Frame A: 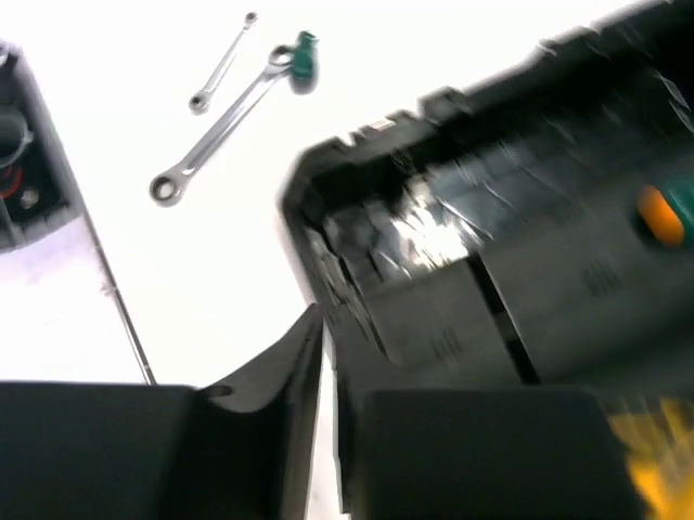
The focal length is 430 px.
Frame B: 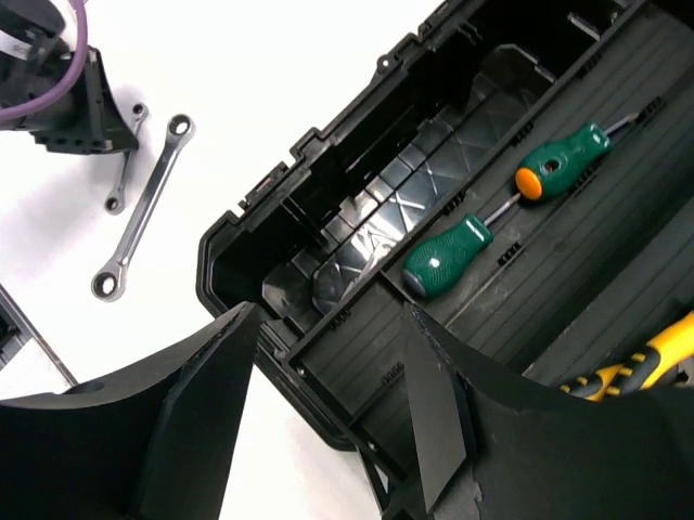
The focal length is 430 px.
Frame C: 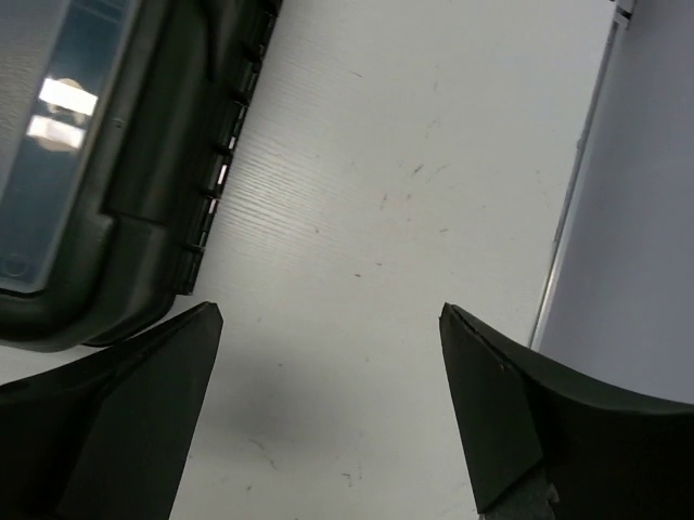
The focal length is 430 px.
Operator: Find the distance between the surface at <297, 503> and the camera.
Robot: 0.357 meters
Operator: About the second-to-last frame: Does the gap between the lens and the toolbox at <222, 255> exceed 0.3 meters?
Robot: Yes
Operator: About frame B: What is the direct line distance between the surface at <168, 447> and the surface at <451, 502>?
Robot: 0.056 meters
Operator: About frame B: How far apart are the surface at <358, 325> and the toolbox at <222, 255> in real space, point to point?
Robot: 0.139 meters
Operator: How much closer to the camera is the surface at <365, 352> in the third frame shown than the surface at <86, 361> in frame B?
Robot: 0.096 meters
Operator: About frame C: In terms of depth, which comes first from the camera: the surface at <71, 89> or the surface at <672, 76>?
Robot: The surface at <71, 89>
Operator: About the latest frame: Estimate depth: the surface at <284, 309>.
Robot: 0.349 meters
